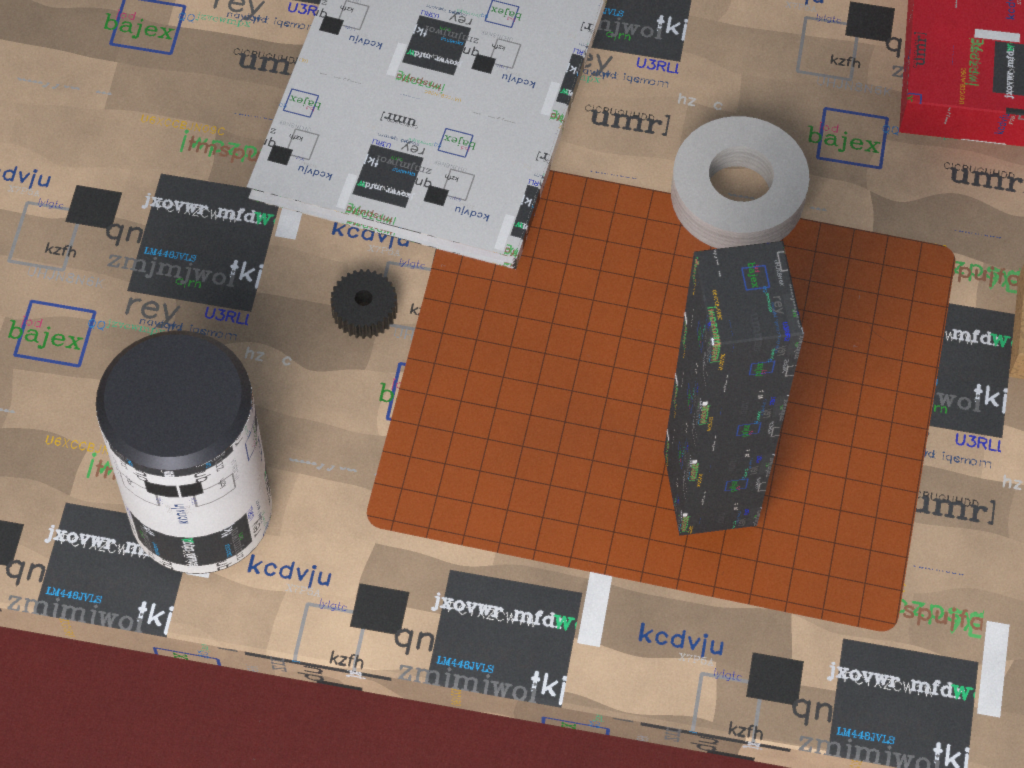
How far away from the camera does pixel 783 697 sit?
112.9 centimetres

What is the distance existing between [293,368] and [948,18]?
37.4 centimetres

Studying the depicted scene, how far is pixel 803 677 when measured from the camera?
1134 millimetres

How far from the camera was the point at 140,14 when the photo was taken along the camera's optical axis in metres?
1.292

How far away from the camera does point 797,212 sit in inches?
48.22

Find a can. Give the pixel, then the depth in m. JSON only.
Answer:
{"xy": [186, 450], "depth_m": 1.047}

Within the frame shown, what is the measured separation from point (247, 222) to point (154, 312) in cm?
6.6

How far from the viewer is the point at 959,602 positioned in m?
1.151

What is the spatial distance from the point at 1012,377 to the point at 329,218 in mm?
341

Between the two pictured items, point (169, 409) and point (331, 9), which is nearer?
point (169, 409)

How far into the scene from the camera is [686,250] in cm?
123.2

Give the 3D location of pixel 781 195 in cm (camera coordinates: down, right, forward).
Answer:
(-9.2, 13.2, 122.5)

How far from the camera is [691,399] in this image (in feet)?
3.509

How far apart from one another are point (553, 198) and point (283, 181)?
0.439 ft

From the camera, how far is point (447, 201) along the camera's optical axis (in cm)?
123.0

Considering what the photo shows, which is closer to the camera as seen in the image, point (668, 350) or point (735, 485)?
point (735, 485)

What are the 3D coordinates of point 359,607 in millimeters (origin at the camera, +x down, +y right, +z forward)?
(102, -70, 1147)

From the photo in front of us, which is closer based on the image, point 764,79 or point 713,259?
point 713,259
